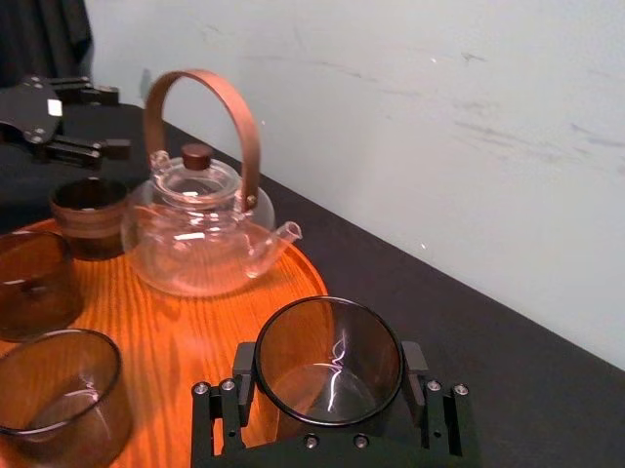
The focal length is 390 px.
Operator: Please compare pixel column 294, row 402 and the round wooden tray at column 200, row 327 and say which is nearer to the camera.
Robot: pixel column 294, row 402
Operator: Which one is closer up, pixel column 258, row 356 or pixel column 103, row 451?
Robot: pixel column 258, row 356
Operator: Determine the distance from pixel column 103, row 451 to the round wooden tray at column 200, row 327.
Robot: 12.1cm
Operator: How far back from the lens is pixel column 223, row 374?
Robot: 28.6cm
